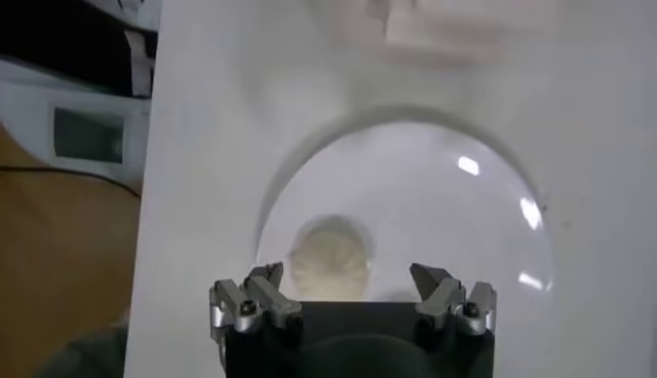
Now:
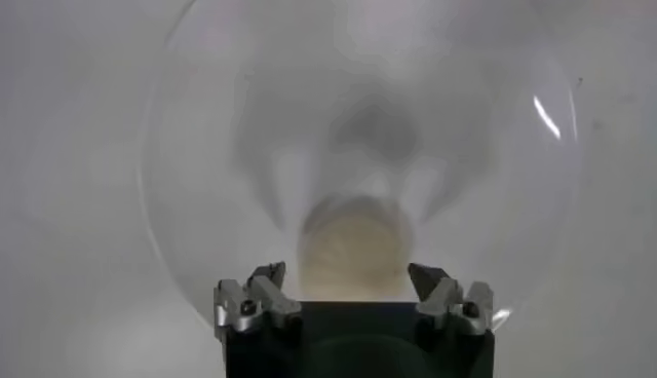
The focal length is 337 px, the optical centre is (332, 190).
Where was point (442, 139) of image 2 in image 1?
[453, 248]
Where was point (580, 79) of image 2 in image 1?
[547, 197]
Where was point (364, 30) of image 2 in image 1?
[392, 182]
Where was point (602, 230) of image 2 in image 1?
[580, 303]
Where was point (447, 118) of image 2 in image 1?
[454, 234]
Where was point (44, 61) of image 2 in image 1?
[184, 220]
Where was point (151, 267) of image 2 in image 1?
hidden
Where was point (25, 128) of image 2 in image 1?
[171, 265]
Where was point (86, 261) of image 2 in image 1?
[210, 353]
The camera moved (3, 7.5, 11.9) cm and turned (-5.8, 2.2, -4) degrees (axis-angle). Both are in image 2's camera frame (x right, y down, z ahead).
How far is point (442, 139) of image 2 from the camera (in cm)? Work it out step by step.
Same point in image 1: (453, 248)
Lens distortion: small
With the camera's turn undone = (453, 248) rotated by (5.8, -2.2, 4) degrees = (434, 220)
Shift in y = 220 − 139 = 81 px
Pixels from centre = 220 − 190 = 30 px
Depth = (focal length × move down − pixels from centre × move ahead) / shift = (337 × 7.5 − 30 × 11.9) / 81 = (2527.5 − 357) / 81 = 2170.5 / 81 = 26.8 cm
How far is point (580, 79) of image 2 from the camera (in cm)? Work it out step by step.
Same point in image 1: (547, 197)
Lens distortion: small
With the camera's turn undone = (547, 197) rotated by (5.8, -2.2, 4) degrees = (530, 177)
Shift in y = 177 − 79 = 98 px
Pixels from centre = 177 − 190 = -13 px
Depth = (focal length × move down − pixels from centre × move ahead) / shift = (337 × 7.5 − (-13) × 11.9) / 98 = (2527.5 − (-154.7)) / 98 = 2682.2 / 98 = 27.4 cm
